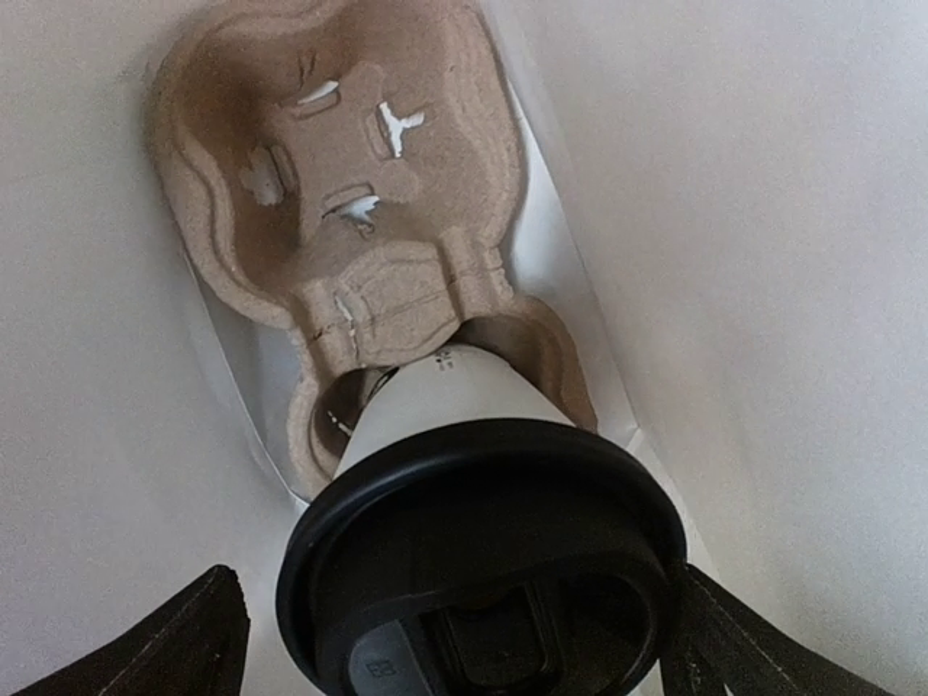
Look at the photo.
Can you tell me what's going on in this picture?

A white cup with a black lid sits in one end of a brown moulded-pulp carrier inside a white bag or box, with dark gripper fingers on either side of the lid.

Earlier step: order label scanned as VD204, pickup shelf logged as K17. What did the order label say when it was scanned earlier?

The order label was scanned as VD204.

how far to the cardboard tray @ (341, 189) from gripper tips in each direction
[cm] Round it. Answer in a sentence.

It needs 5 cm left, 6 cm up and 14 cm forward.

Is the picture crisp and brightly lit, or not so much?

It's a bit soft and grainy, with muted, uneven lighting.

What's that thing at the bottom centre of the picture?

A white cup with a black lid

